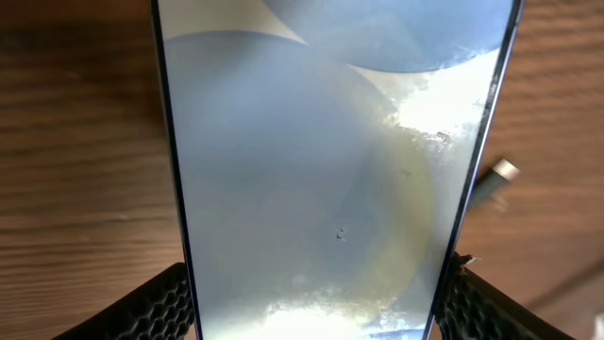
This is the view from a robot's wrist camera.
The left-right offset of the phone at x=330, y=94 with respect to the end effector is 0.7 centimetres to the right.
